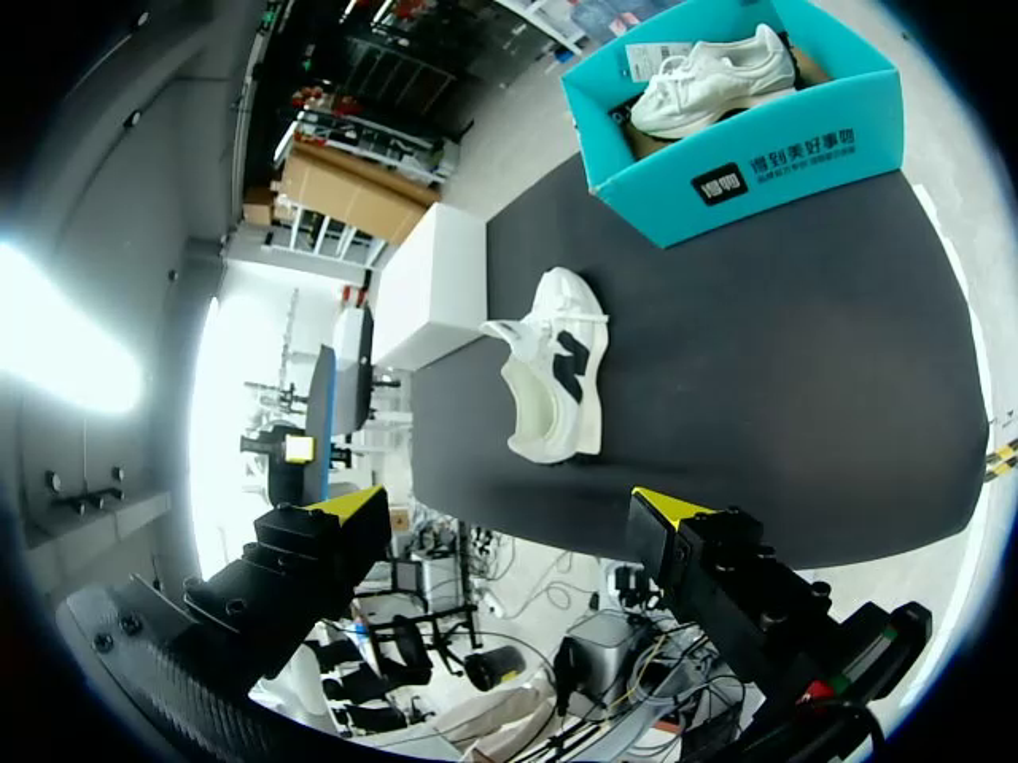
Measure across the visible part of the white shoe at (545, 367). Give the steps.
Actual size ≈ 14.3 cm
Endpoints: (503, 377), (603, 354)
Size in the image = √((603 − 503)² + (377 − 354)²) = 103 px
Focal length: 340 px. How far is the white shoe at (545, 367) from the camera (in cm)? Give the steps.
Depth = focal length × actual size / size in the image = 340 × 14.3 / 103 = 47.2 cm
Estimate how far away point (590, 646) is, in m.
0.818
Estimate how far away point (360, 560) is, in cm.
8.1
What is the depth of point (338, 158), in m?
2.517
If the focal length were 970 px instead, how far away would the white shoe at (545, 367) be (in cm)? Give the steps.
Depth = focal length × actual size / size in the image = 970 × 14.3 / 103 = 134.7 cm
